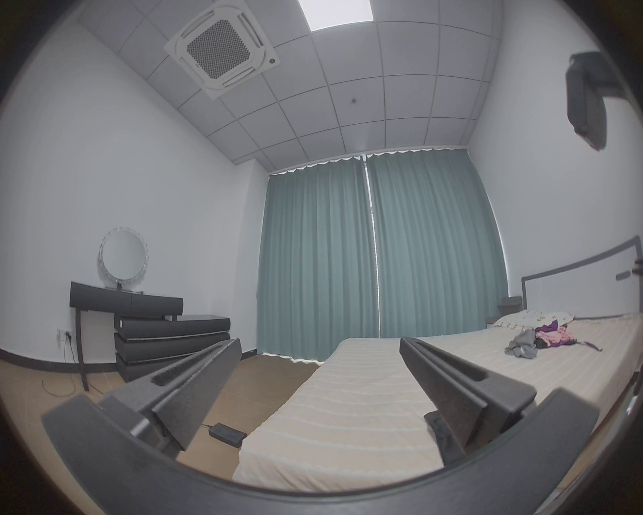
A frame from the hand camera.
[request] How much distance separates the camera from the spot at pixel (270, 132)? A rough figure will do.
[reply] 7 feet
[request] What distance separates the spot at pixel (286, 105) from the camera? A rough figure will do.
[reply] 5 feet
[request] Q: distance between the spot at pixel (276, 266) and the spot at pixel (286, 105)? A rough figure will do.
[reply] 7 feet
